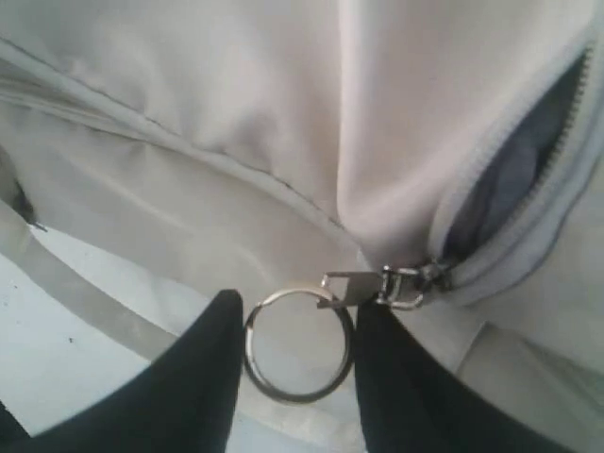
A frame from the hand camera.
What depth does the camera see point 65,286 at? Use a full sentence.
Looking through the camera, point 65,286 is about 0.32 metres away.

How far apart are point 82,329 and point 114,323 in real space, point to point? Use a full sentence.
Measured point to point, point 82,329 and point 114,323 are 0.03 metres apart.

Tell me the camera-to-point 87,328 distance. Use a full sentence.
From the viewpoint of this photo, point 87,328 is 0.31 metres away.

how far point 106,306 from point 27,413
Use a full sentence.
Point 106,306 and point 27,413 are 0.10 metres apart.

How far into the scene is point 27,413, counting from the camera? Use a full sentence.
The distance between the lens and point 27,413 is 0.32 metres.

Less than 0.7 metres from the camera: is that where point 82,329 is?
Yes.

